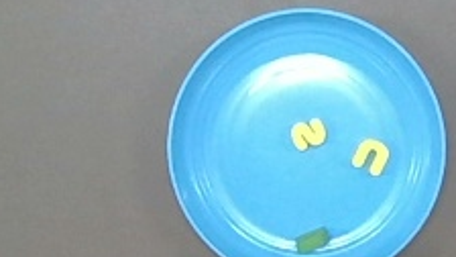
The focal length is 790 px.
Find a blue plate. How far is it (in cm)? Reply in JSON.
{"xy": [224, 209], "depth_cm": 58.3}
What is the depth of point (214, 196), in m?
0.579
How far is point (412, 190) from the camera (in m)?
0.576
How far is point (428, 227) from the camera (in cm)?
59.7
